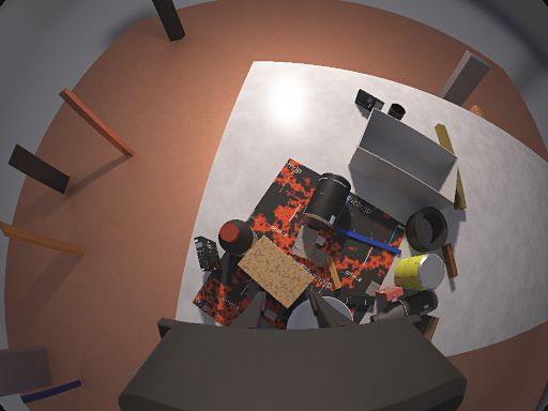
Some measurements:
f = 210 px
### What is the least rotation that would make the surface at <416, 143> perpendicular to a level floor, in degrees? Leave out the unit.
0

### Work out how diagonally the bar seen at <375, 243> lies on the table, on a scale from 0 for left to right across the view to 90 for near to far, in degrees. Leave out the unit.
22

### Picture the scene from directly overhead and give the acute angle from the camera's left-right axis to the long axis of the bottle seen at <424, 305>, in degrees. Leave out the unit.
9

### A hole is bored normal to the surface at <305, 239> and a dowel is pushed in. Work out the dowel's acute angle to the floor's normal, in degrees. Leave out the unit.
0

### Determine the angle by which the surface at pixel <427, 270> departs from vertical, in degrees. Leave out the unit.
90

